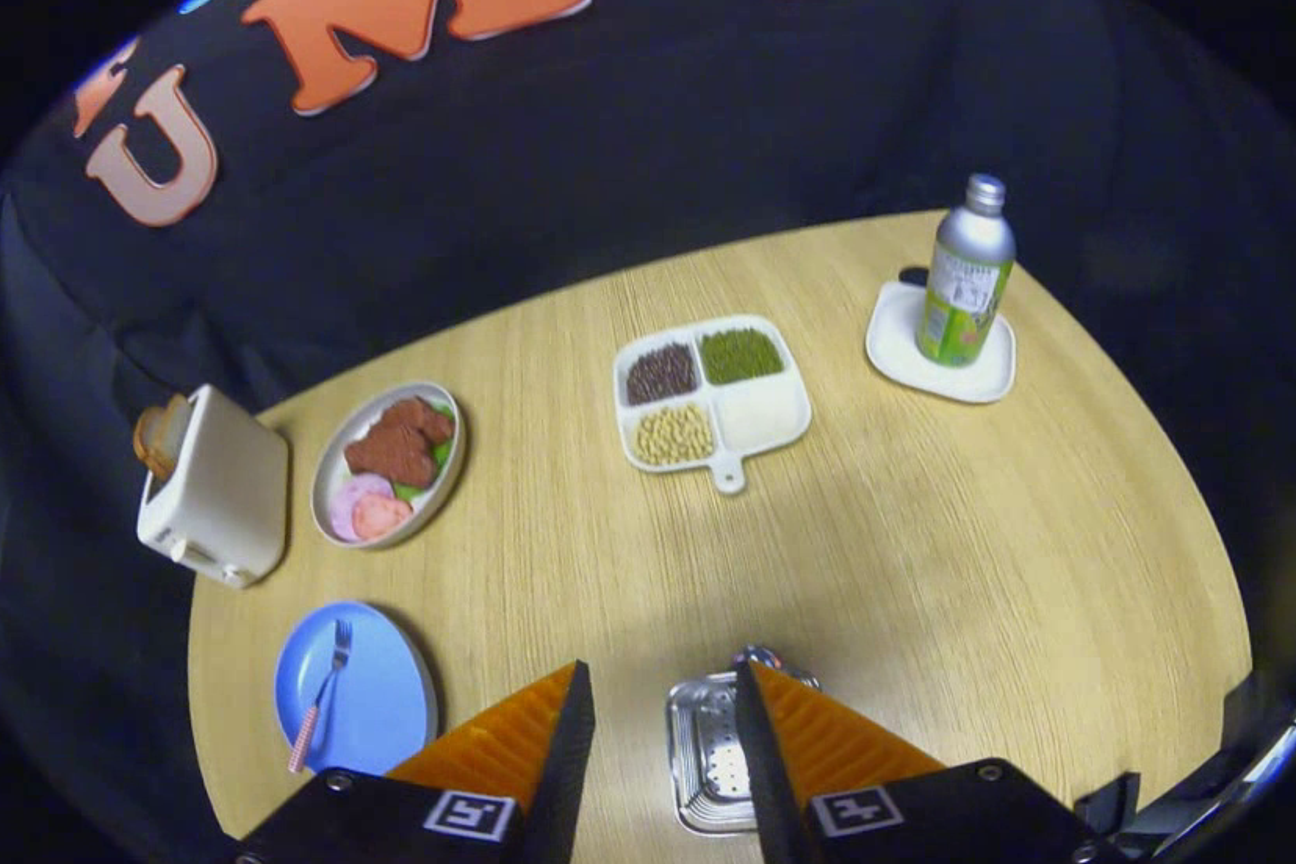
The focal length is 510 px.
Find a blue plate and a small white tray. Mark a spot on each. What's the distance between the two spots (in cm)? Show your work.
Blue plate: at (381, 708), depth: about 32.8 cm
Small white tray: at (730, 399), depth: about 39.8 cm
Gap across the image: about 40.3 cm
Depth gap = 39.8 - 32.8 = 7.0 cm
Straight-line distance = sqrt(gap across the image^2 + depth gap^2) = sqrt(40.3^2 + 7.0^2) = 40.9 cm
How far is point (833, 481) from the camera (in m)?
0.355
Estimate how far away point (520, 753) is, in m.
0.092
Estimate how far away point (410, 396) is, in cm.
48.8
